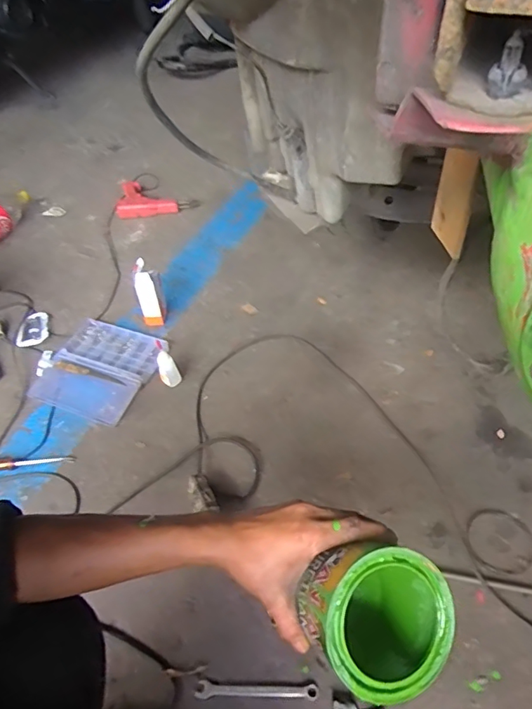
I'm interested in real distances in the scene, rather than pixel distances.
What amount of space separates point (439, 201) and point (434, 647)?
1.062ft

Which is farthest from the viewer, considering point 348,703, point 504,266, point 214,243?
point 214,243

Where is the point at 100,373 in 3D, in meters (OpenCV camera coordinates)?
(-0.350, 0.041, 1.051)

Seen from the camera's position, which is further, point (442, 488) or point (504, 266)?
point (442, 488)

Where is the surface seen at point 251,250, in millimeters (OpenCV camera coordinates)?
(-39, -282, 1343)

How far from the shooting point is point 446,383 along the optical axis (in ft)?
3.292

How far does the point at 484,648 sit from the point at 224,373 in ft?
2.116

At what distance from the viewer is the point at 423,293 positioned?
1105 millimetres

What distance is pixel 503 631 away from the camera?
0.701 meters

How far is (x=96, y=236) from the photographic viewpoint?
1473 millimetres

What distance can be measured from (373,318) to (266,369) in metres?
0.282

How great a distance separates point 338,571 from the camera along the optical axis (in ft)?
1.217

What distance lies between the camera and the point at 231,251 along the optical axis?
1.355m

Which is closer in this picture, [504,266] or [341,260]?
[504,266]

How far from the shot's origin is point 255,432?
0.938 meters

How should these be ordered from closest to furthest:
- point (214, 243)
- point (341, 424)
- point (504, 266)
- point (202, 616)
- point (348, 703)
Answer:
point (504, 266), point (348, 703), point (202, 616), point (341, 424), point (214, 243)

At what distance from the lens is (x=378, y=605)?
461mm

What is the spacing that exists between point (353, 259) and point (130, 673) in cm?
95.4

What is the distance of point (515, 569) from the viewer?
76.7cm

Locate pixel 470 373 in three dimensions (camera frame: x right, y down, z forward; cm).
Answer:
(42.0, 4.0, 102.3)

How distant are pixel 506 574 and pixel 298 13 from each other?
78.7cm

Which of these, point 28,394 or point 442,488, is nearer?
point 442,488

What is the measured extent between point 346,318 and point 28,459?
2.376 feet
